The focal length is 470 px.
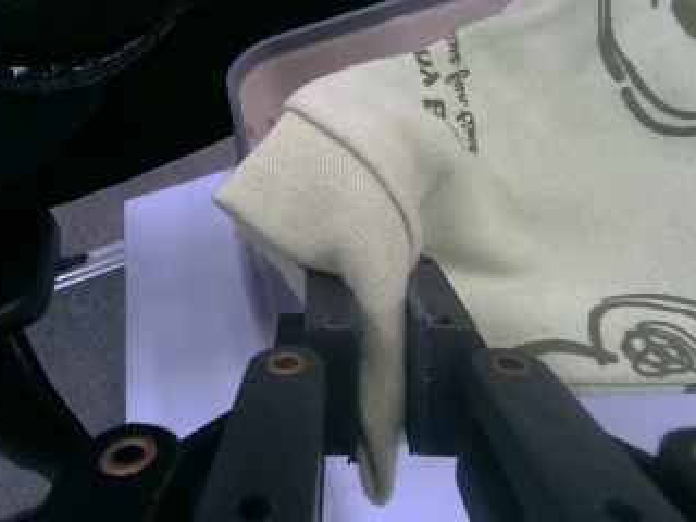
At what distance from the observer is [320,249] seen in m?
0.09

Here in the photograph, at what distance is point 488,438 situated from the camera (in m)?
0.06

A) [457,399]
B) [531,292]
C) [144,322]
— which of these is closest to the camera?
[457,399]

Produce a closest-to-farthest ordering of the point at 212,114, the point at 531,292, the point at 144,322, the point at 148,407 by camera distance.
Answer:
1. the point at 531,292
2. the point at 148,407
3. the point at 144,322
4. the point at 212,114

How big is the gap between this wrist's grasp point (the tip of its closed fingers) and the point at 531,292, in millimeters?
53

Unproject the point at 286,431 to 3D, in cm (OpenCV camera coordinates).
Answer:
(-0.8, 2.1, 5.7)

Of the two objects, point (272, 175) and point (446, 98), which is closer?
point (272, 175)

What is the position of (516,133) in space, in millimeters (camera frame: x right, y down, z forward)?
(52, -39, 149)

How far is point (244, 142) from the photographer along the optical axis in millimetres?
261

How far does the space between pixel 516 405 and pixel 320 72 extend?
0.32 meters

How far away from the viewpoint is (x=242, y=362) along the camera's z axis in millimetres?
275

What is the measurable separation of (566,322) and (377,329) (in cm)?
6.5

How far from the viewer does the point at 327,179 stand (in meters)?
0.09

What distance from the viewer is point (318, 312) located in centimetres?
8.3

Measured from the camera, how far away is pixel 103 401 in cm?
102.5

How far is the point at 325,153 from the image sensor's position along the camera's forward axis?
92 millimetres

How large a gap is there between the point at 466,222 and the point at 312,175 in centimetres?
6.4

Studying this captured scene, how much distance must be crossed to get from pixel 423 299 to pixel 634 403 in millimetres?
199

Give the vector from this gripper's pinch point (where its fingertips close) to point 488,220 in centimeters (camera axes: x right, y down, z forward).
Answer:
(3.8, -1.8, 2.9)

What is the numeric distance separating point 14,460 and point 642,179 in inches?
19.32

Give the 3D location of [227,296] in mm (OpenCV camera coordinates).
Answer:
(-78, 23, 302)

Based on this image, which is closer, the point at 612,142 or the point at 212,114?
the point at 612,142

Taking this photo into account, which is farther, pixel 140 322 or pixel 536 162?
pixel 140 322

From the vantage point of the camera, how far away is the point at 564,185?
5.72 inches

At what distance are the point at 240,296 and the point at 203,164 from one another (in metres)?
1.14

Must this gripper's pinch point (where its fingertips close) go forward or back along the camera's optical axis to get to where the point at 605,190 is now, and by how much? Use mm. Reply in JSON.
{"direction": "forward", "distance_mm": 31}

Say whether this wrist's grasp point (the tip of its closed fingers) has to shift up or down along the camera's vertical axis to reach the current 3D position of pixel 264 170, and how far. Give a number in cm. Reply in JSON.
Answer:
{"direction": "up", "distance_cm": 2.4}
